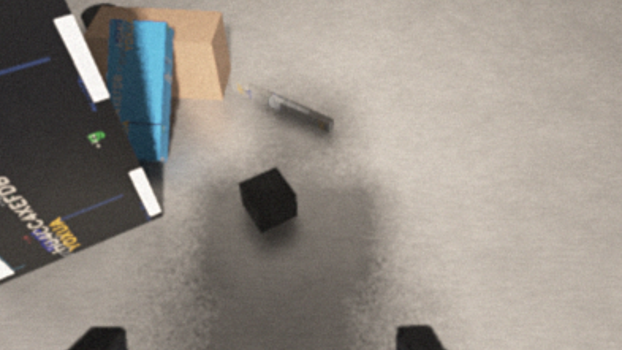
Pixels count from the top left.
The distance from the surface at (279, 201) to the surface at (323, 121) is 0.113 m.
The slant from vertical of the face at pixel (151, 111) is 53 deg.
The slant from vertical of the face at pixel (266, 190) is 90 deg.
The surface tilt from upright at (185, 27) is 90 deg.
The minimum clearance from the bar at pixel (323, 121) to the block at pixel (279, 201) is 0.080 m.
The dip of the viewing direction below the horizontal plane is 50 deg.
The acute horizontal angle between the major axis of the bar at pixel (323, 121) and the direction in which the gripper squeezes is 33 deg.
